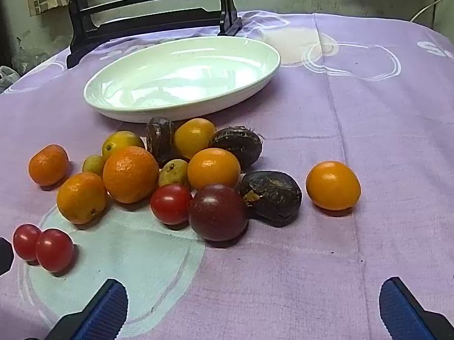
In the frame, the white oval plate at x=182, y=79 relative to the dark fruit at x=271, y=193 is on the left.
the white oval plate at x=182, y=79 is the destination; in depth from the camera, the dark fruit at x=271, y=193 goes farther
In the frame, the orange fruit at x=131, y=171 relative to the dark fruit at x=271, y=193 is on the left.
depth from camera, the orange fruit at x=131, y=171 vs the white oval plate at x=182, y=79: closer
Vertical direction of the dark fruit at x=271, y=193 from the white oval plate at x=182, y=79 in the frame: down
